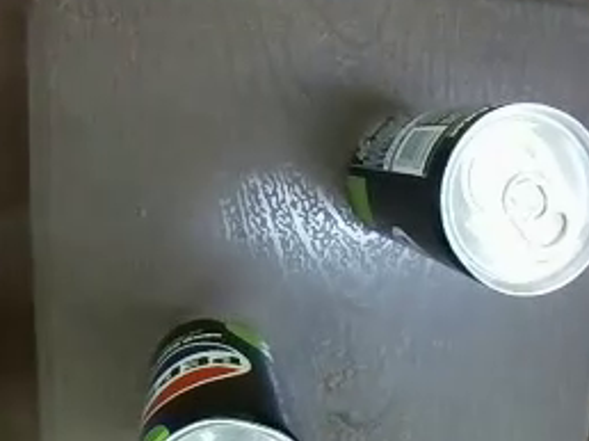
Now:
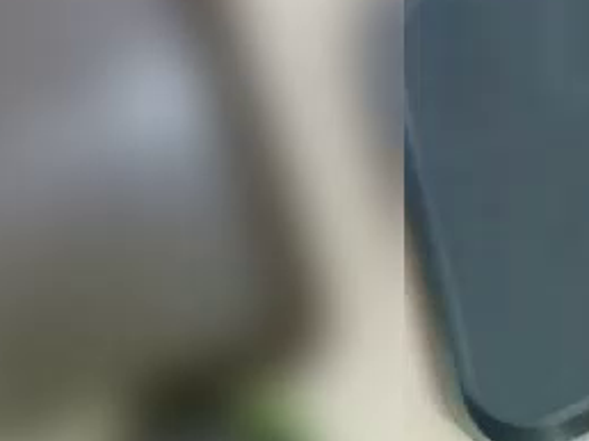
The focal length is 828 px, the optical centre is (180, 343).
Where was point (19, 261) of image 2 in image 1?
out of view
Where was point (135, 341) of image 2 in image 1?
out of view
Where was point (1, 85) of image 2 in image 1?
out of view
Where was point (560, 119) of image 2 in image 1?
out of view
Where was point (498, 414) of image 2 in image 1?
out of view
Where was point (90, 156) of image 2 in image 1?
out of view
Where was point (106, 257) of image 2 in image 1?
out of view
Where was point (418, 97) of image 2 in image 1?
out of view
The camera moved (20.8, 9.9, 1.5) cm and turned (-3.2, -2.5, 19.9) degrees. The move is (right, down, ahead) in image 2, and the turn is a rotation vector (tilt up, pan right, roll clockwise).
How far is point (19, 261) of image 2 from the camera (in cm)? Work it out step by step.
Same point in image 1: out of view, so can't triangulate
Estimated depth ≈ 35.8 cm
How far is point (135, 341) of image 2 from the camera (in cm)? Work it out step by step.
Same point in image 1: out of view, so can't triangulate
Estimated depth ≈ 37.4 cm
